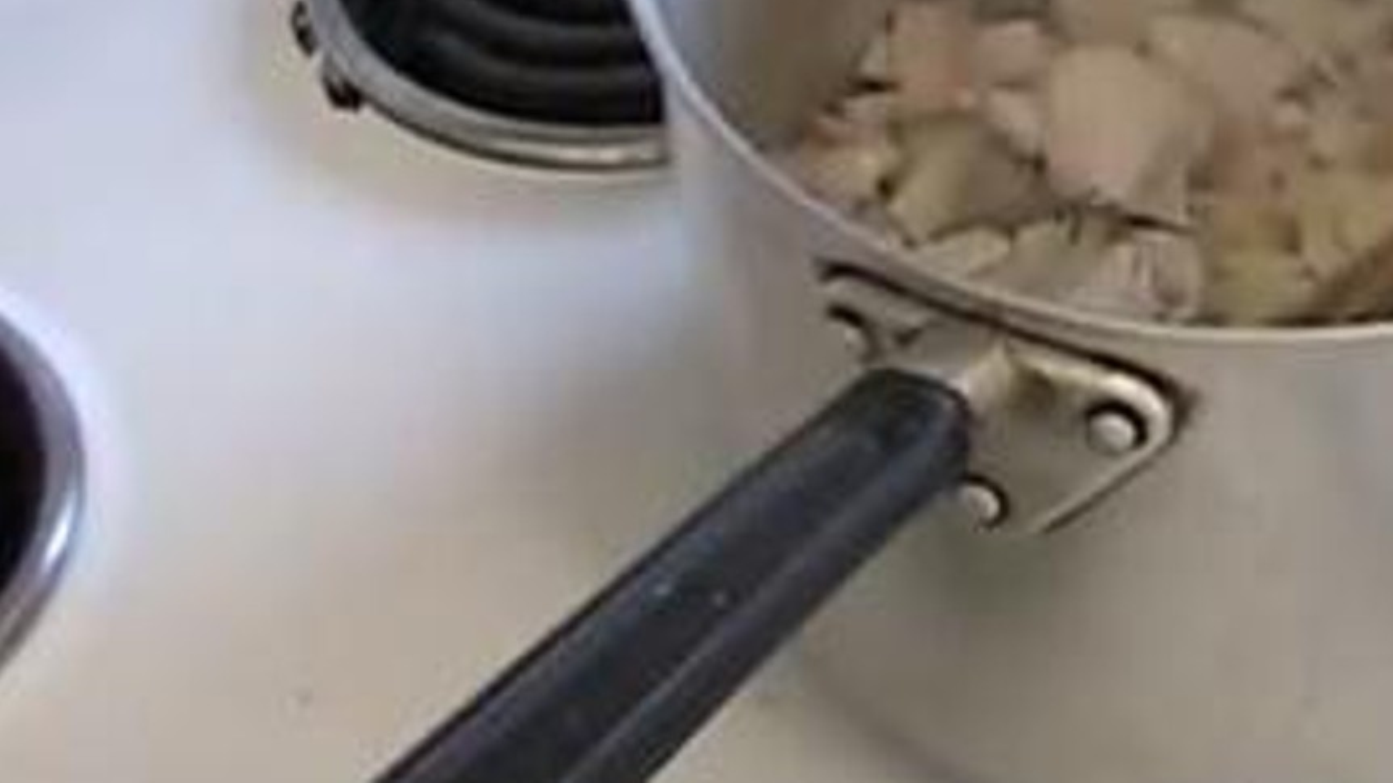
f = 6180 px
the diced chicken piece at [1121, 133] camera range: 142.0 cm
